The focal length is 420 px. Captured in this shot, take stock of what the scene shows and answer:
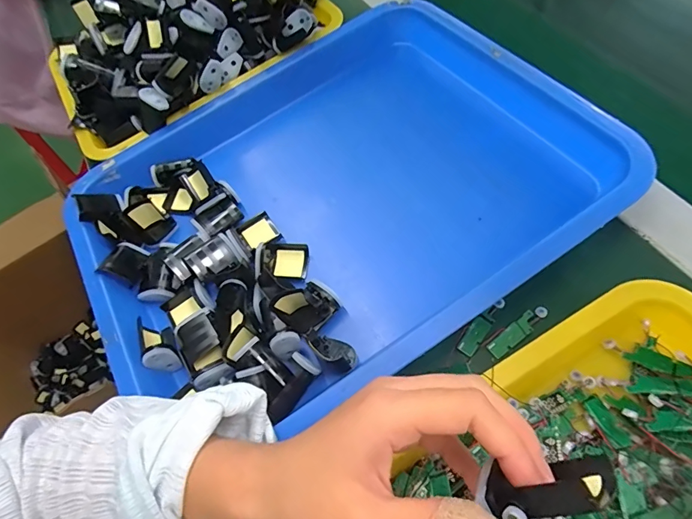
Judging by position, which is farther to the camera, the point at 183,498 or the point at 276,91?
the point at 276,91

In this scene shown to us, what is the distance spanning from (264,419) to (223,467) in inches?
2.16

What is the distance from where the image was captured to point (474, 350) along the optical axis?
312 mm

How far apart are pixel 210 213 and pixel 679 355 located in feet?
1.263

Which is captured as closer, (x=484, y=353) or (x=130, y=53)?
(x=484, y=353)

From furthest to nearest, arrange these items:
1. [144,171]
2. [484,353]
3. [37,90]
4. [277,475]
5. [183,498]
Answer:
[37,90] > [144,171] > [484,353] > [183,498] > [277,475]

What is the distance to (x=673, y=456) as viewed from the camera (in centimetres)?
24.7

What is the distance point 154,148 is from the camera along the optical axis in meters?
0.429

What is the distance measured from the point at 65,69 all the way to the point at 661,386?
67.2 cm

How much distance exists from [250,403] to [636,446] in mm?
233

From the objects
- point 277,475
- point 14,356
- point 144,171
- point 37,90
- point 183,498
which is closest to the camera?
point 277,475

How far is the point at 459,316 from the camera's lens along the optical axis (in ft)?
0.941

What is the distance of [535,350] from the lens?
0.908ft

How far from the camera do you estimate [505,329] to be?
0.313m

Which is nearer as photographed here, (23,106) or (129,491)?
(129,491)

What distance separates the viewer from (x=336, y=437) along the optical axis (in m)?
0.174

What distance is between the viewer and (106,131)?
46.1 centimetres

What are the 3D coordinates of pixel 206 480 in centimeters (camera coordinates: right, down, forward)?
(-6.6, 10.5, 19.9)

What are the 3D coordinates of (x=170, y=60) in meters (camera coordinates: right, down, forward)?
(-0.172, -0.194, 0.409)

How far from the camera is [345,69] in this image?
468 millimetres

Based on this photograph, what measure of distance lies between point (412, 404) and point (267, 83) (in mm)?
390

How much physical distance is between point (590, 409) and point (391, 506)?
0.181 m

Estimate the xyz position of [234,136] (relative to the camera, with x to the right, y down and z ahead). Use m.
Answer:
(-0.122, -0.134, 0.458)
